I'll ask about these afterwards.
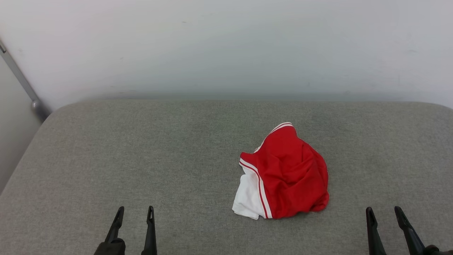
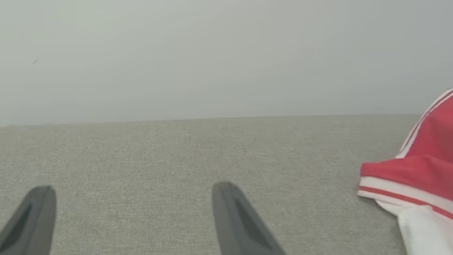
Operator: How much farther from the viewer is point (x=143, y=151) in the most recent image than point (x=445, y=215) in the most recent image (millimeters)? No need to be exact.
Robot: 119 millimeters.
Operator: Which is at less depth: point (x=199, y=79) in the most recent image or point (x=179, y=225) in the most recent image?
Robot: Point (x=179, y=225) in the most recent image.
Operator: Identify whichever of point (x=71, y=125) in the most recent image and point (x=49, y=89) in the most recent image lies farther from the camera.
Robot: Point (x=49, y=89) in the most recent image.
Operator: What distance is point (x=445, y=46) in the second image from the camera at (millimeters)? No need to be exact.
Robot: 717 millimeters.
